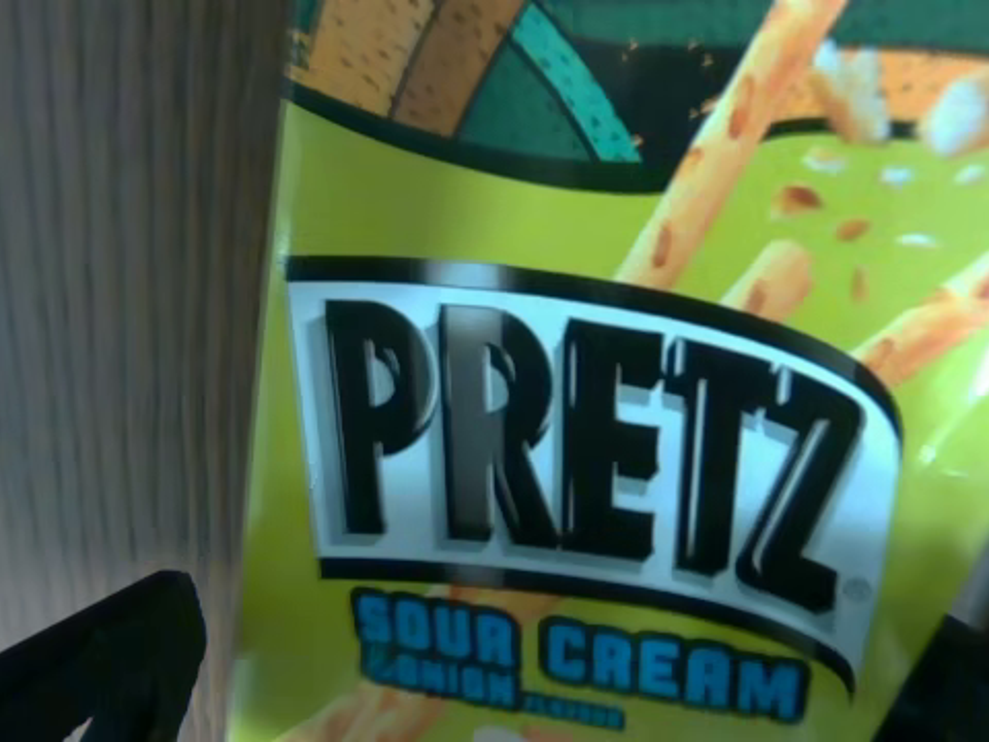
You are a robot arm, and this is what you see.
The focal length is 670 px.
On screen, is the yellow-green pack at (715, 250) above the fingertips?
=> Yes
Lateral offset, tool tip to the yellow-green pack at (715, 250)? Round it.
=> Right: 2 cm
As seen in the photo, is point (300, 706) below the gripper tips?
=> Yes
